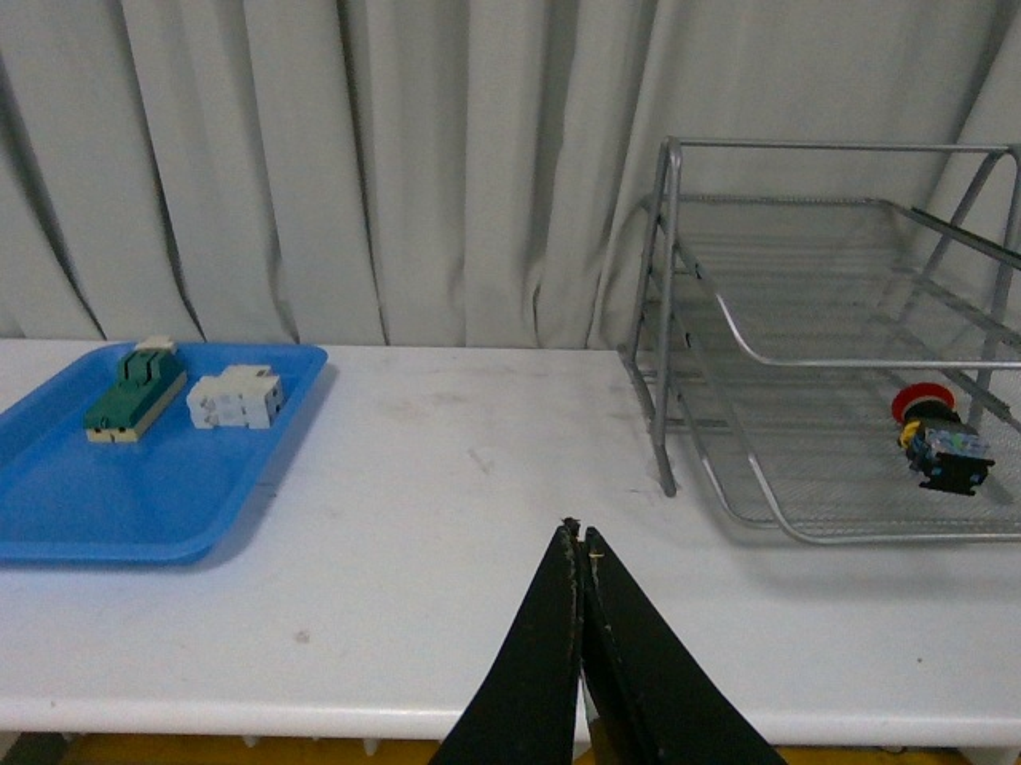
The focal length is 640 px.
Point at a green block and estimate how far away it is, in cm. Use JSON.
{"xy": [136, 392], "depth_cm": 59.5}
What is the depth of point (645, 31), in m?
0.556
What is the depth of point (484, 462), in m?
0.561
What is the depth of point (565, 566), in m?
0.087
